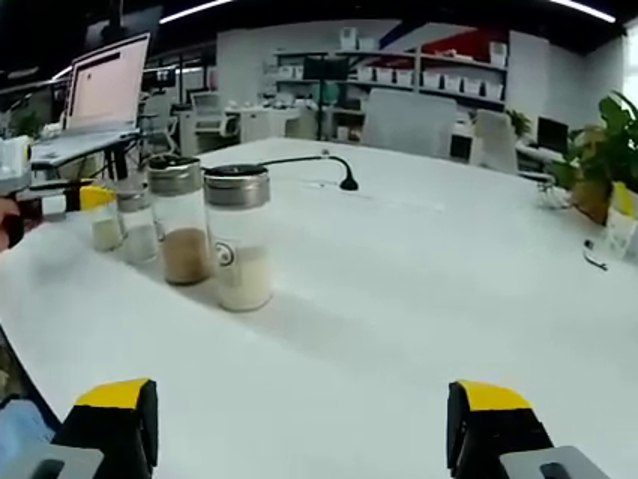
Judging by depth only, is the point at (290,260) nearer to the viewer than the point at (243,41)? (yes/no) Yes.
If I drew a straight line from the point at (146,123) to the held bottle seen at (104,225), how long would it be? ~8.6 feet.
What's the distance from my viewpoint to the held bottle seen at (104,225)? ~1.1 feet.
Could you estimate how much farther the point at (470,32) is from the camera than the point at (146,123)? ~4.8 feet.
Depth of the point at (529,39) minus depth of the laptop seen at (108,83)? ~9.2 feet.
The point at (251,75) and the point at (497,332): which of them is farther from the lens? The point at (251,75).
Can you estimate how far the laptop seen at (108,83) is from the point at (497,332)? ~3.0 feet.
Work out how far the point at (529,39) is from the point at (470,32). ~3.3 feet.
